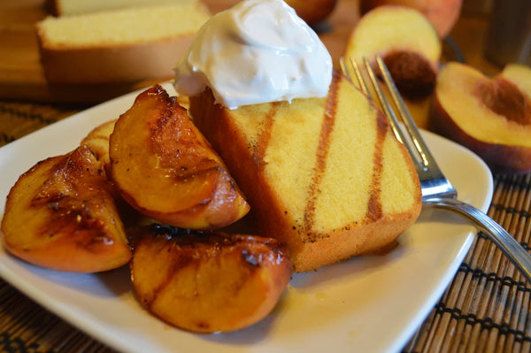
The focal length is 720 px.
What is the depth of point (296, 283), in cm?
24.4
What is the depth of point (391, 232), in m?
0.250
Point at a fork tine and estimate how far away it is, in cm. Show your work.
Location: (406, 117)
Opposite edges: (376, 56), (429, 164)
Size in the image = √((429 − 376)² + (164 − 56)²) = 120 px
Physical size ≈ 5.1 cm
Depth = focal length × physical size / size in the image = 720 × 5.1 / 120 = 30.6 cm
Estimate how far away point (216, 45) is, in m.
0.258
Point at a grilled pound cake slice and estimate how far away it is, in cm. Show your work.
Location: (316, 172)
Opposite edges: (190, 101), (411, 223)
Size in the image = √((411 − 190)² + (223 − 101)²) = 252 px
Physical size ≈ 8.9 cm
Depth = focal length × physical size / size in the image = 720 × 8.9 / 252 = 25.4 cm
